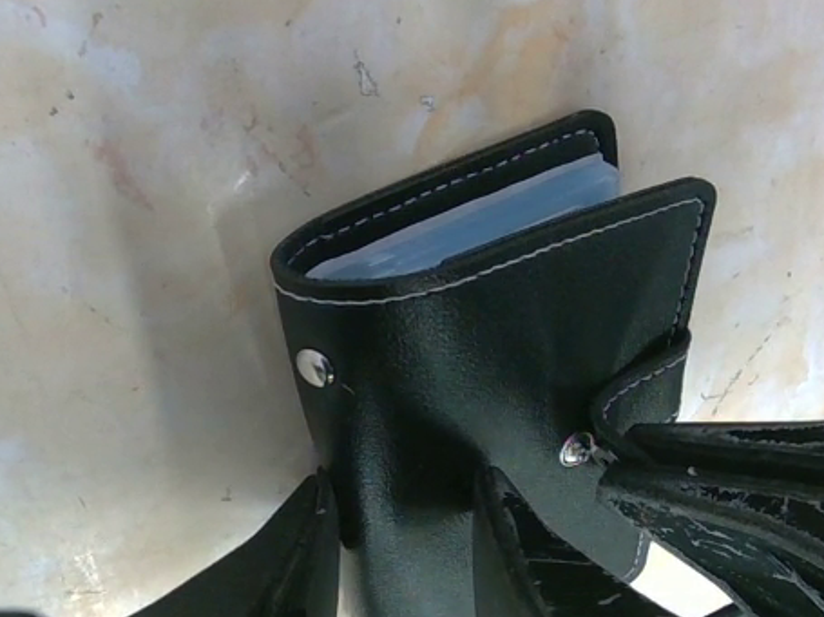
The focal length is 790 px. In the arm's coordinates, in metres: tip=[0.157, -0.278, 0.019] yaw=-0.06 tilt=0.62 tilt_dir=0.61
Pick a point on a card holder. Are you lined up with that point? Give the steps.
Card holder: pixel (462, 357)
Spot straight below the gripper: (404, 487)
Error right in the image ≈ 0.005 m
Error up in the image ≈ 0.031 m
Image right, in the arm's axes = (cos(yaw), sin(yaw)) = (cos(-0.06), sin(-0.06)) = (0.998, -0.060)
Image up, in the arm's axes = (-sin(yaw), cos(yaw)) = (0.060, 0.998)
Move = error right × image right + error up × image up = 0.005 × (0.998, -0.060) + 0.031 × (0.060, 0.998) = (0.007, 0.031) m
New position = tip + move = (0.157, -0.278) + (0.007, 0.031) = (0.164, -0.247) m
Distance to move = √(0.007² + 0.031²) = 0.032 m
Lined up (within 0.02 m)? 0.032 ≥ 0.02, so no
